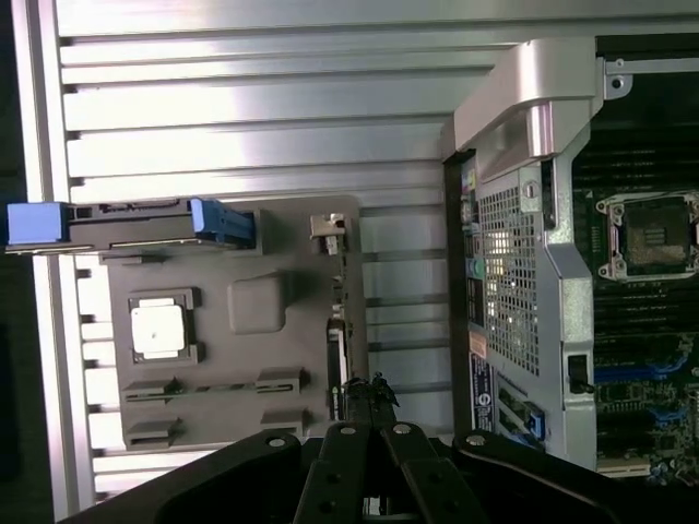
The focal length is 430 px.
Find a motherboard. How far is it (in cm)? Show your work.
Position in the image: (635, 177)
Opposite edges: (636, 131), (636, 476)
Size in the image = 476 - 131 = 345 px
Actual size ≈ 29.3 cm
Depth = focal length · actual size / size in the image = 430 · 29.3 / 345 = 36.5 cm
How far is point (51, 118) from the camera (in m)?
0.369
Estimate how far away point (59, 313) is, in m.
0.374
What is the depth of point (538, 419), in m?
0.238
